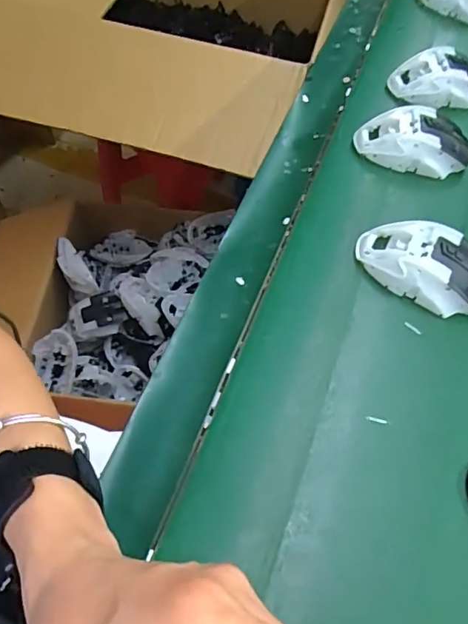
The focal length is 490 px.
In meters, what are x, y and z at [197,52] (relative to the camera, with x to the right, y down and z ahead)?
(-0.054, -0.382, 0.713)

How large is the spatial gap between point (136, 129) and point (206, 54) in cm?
38.1

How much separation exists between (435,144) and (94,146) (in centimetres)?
110.8

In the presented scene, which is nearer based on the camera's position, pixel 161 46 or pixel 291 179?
pixel 291 179

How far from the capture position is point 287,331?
0.398 metres

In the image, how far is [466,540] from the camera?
328 mm

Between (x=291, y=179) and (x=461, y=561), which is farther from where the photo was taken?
(x=291, y=179)

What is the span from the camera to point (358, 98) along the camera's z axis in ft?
1.775

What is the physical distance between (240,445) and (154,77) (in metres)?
0.721

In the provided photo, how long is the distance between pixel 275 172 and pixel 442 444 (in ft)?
0.928

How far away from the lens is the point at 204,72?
0.771 meters

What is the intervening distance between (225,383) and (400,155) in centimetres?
28.9

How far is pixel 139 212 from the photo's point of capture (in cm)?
91.6

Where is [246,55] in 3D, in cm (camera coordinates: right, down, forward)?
(1.7, -35.7, 67.1)

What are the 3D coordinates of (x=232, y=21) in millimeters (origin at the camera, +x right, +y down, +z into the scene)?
(-2, -567, 938)

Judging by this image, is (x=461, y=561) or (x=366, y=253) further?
(x=366, y=253)

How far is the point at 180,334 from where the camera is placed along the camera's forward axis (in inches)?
15.18

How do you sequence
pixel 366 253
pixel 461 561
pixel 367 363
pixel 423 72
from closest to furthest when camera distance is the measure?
pixel 461 561, pixel 367 363, pixel 366 253, pixel 423 72

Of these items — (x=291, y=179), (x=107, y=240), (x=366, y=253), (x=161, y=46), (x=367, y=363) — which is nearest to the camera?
(x=367, y=363)

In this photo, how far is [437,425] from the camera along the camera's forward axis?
1.200ft

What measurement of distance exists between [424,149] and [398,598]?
38.3 centimetres

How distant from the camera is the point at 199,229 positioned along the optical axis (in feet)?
2.864

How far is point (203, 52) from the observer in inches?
27.81
